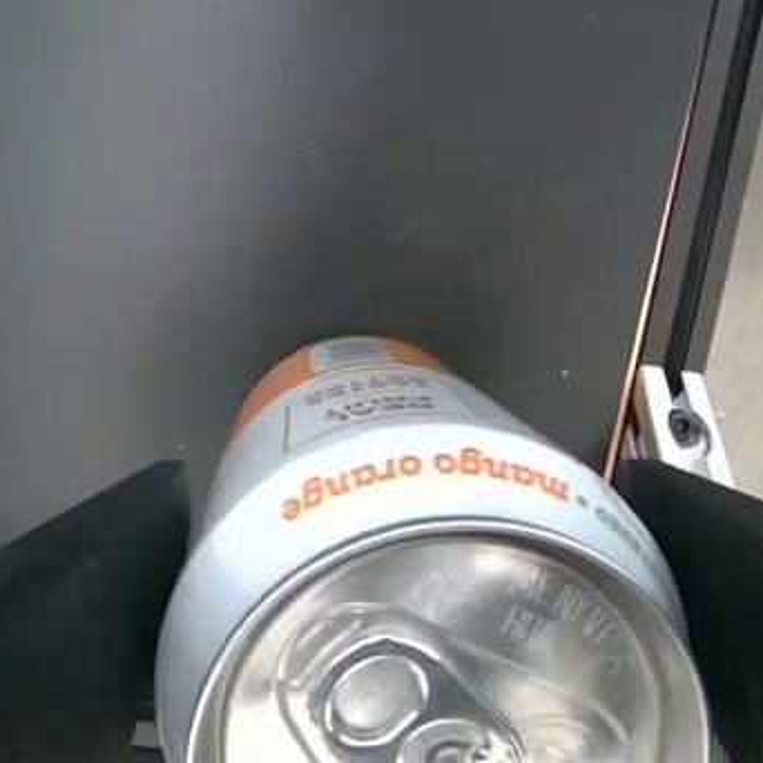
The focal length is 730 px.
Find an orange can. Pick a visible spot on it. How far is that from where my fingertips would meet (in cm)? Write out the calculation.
Where the fingertips would meet: pixel (405, 495), depth ≈ 11.0 cm
Orange can: pixel (413, 563), depth ≈ 7.1 cm
Ahead = object depth − fingertip depth = 7.1 − 11.0 = -3.9 cm
Right of the fingertips ≈ -0.3 cm
Down from the fingertips ≈ 0.0 cm
Straight-line distance = √(ahead² + right² + down²) = √((-3.9)² + (-0.3)² + 0.0²) = 3.9 cm
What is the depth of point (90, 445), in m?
0.19
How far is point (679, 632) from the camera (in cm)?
7.2
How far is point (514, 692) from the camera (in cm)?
7.3
